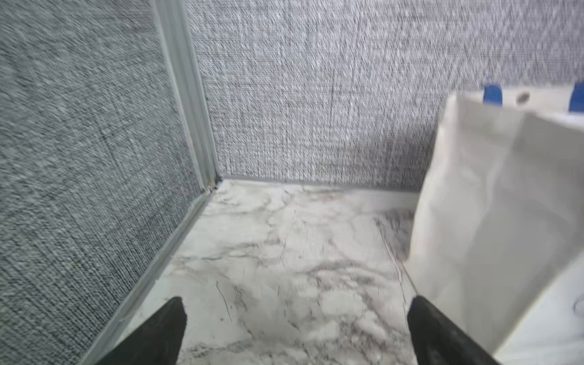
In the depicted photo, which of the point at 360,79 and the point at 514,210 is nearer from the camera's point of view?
the point at 514,210

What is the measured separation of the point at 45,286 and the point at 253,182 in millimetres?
323

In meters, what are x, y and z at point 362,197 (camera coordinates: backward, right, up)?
(-0.447, 0.137, -0.027)

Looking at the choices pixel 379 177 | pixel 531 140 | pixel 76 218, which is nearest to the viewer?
pixel 531 140

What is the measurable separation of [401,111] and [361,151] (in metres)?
0.104

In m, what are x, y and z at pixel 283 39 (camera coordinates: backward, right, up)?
(-0.394, -0.015, 0.234)

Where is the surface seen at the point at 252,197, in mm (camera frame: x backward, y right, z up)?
(-450, -76, -27)

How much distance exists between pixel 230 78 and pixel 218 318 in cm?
37.9

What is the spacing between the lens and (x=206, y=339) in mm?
258

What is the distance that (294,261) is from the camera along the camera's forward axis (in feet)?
1.102

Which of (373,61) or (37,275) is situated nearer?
(37,275)

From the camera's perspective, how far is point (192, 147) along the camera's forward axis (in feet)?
1.554

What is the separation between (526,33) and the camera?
36.0 cm

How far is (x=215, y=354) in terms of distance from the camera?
247 mm

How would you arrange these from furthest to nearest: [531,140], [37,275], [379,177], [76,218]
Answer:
[379,177] → [76,218] → [37,275] → [531,140]

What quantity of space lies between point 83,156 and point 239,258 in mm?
233

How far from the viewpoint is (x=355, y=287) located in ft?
1.001

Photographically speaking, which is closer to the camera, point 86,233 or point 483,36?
point 86,233

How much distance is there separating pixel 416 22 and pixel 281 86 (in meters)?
0.242

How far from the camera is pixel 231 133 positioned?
0.498 m

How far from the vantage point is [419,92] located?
1.392 ft

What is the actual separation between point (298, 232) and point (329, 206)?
0.277 ft

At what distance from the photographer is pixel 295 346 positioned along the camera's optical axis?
0.252 m
